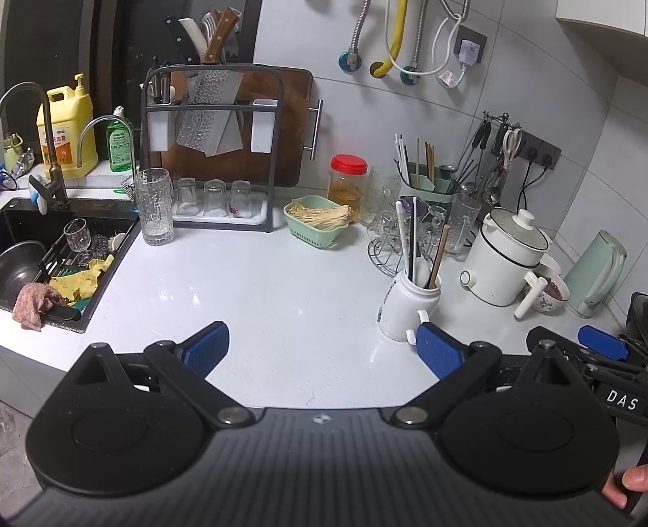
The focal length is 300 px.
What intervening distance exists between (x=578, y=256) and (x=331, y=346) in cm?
107.4

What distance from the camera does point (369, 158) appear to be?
31.03 inches

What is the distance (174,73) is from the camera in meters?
0.50

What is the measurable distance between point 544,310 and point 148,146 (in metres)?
1.00

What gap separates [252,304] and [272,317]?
45 millimetres

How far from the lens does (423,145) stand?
76.7 cm

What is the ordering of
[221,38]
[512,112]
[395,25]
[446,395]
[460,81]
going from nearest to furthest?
[446,395] < [221,38] < [395,25] < [460,81] < [512,112]

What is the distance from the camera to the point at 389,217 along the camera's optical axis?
2.200 ft

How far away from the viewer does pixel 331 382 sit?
434 millimetres

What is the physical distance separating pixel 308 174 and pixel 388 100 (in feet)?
0.95

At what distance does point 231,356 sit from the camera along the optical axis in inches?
17.28

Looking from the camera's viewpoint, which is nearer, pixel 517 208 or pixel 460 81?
pixel 460 81

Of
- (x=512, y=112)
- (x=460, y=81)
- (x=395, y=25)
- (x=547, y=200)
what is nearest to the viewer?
(x=395, y=25)

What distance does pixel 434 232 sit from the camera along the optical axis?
68.1cm

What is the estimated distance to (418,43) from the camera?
575 mm

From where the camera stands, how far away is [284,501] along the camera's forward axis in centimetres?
3.7

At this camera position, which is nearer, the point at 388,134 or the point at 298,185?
the point at 388,134

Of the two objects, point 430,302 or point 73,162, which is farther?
point 73,162

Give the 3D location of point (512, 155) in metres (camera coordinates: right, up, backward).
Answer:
(0.509, 0.264, -0.668)

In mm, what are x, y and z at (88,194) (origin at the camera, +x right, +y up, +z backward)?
(-708, 182, -710)

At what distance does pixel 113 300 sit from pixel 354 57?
0.72 meters

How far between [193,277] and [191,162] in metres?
0.29

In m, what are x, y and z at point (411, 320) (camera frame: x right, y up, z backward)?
(0.146, -0.108, -0.476)
